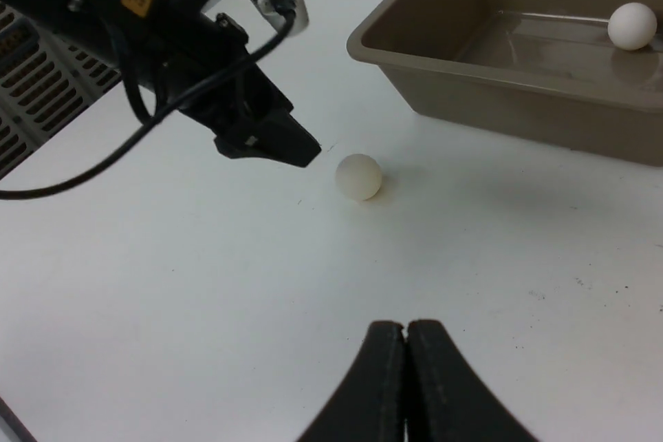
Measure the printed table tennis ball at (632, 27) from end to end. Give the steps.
Actual size: about 3.9 cm
Edge pixels: (632, 3), (632, 49)
Size in the image = 49 - 3 = 46 px
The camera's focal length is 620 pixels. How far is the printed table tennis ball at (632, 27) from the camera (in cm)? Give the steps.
Distance = focal length * actual size / size in the image = 620 * 3.9 / 46 = 52.6 cm
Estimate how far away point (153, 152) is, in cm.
70.0
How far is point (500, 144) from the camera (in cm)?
53.3
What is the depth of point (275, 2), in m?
0.384
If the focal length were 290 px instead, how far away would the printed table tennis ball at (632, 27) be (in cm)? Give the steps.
Distance = focal length * actual size / size in the image = 290 * 3.9 / 46 = 24.6 cm
